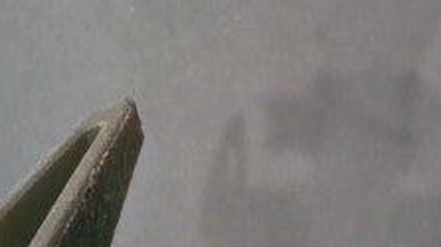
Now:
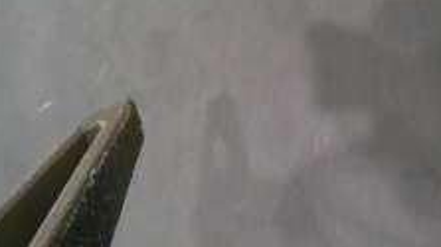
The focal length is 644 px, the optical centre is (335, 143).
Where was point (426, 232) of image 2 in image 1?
out of view
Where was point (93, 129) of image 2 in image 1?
on the gripper
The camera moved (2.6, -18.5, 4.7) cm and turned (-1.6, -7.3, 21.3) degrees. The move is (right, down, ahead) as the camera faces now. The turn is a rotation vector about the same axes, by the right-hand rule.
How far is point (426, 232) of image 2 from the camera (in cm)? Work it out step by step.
Same point in image 1: out of view, so can't triangulate
Depth by eye ≈ 19.4 cm
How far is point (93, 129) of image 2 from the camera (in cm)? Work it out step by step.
Same point in image 1: it moves with the camera, so can't triangulate
Depth by eye ≈ 11.1 cm
